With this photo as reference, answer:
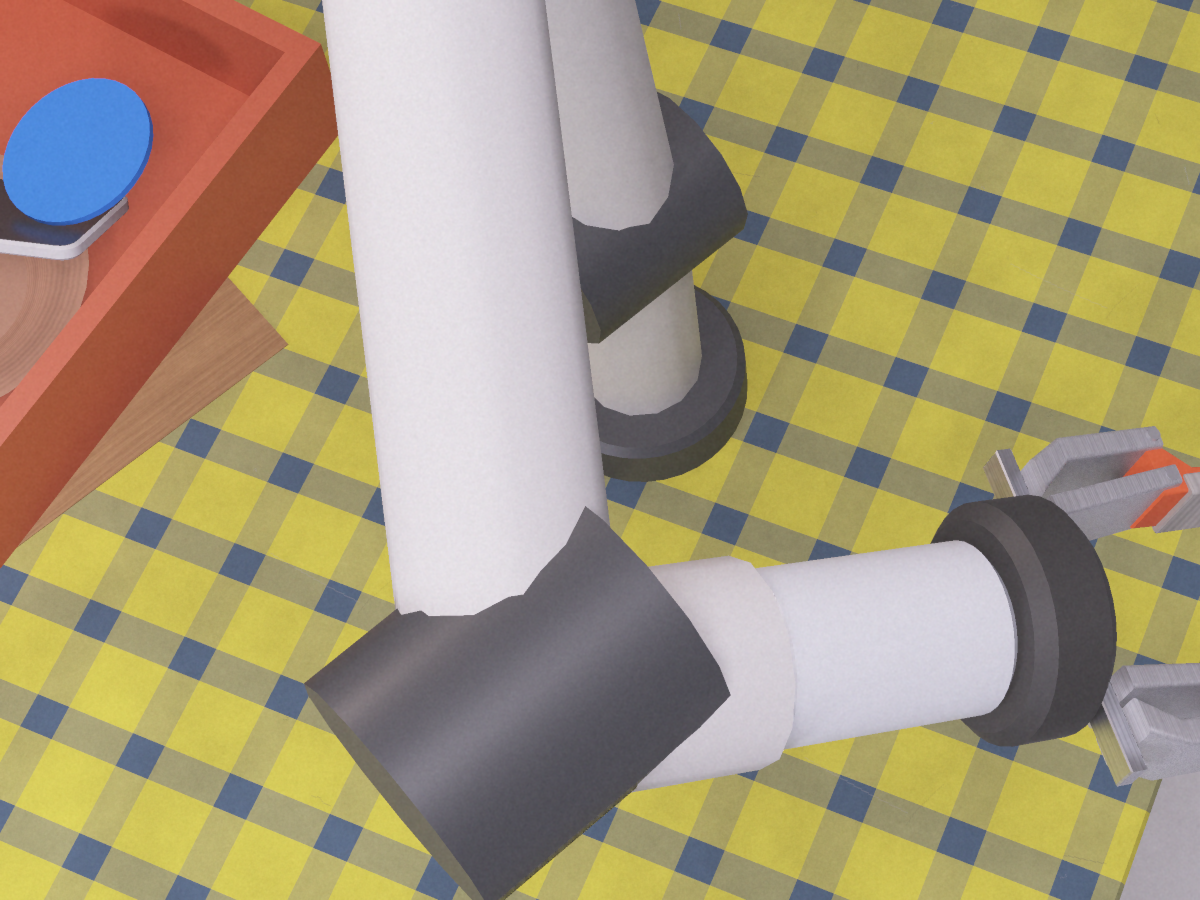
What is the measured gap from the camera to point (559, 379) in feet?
2.136

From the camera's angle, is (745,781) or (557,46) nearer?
(557,46)

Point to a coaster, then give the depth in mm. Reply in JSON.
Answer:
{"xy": [77, 151], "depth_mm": 1264}

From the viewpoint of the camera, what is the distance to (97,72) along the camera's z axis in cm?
136.2

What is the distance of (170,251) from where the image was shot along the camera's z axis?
1234 millimetres

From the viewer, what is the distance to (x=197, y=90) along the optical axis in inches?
53.18

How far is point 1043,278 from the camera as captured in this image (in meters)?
1.254

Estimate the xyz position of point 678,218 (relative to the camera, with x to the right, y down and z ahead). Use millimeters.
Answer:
(34, -101, 1059)

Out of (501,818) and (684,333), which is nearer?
(501,818)

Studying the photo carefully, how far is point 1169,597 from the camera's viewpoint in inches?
46.10

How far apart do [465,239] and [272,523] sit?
61.2cm

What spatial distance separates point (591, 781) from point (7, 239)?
0.701 metres

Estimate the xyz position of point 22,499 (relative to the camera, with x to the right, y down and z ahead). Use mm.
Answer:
(-292, 25, 1222)

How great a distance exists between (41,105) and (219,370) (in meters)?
0.171

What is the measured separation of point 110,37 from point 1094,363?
580 mm

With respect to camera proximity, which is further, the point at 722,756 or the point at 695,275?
the point at 695,275

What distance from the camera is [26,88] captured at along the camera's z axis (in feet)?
4.469

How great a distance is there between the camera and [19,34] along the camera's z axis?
1.379 m
